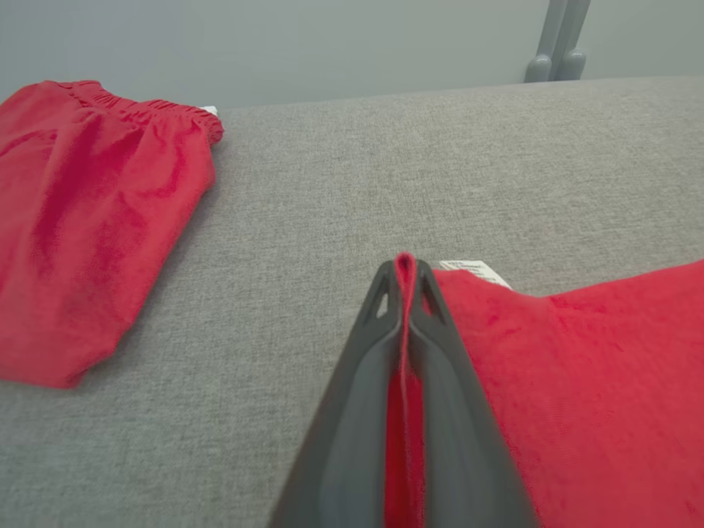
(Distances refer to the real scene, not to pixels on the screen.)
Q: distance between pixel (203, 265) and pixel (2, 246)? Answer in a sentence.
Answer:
The distance from pixel (203, 265) to pixel (2, 246) is 73 millimeters.
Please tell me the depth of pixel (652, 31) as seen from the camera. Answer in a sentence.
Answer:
The camera sees pixel (652, 31) at a depth of 464 millimeters.
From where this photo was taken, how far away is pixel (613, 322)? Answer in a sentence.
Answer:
Seen from the camera, pixel (613, 322) lies at a depth of 125 millimeters.
